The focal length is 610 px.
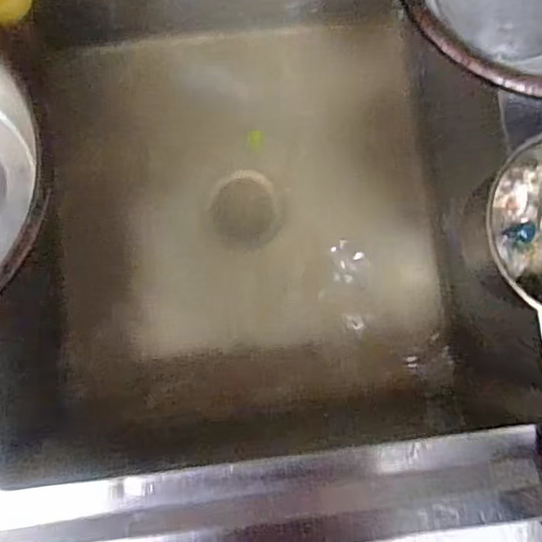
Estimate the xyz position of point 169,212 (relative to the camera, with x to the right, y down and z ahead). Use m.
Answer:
(-0.137, -0.082, 0.817)

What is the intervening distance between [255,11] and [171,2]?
0.109 m

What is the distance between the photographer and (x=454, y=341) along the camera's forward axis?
2.693 feet

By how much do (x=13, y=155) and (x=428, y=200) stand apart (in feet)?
1.712

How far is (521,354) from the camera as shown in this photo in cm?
63.0

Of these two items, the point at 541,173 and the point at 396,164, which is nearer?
the point at 541,173

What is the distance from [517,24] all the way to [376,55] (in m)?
0.225

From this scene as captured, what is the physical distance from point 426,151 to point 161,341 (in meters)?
0.433

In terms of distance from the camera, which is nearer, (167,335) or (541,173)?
(541,173)

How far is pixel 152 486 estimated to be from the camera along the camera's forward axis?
0.568 meters

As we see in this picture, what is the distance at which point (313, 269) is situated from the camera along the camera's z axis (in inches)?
32.12

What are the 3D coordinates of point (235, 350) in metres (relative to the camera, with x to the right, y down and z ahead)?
(-0.047, 0.101, 0.819)

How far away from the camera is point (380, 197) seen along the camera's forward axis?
0.818 m

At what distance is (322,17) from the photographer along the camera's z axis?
763 mm

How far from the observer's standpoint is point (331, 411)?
81.6 cm

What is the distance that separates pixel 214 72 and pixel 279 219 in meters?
0.215

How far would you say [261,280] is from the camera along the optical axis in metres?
0.822

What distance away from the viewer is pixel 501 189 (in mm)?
575

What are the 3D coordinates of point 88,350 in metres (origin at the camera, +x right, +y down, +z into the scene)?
(-0.235, 0.098, 0.792)

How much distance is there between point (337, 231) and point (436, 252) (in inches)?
5.39
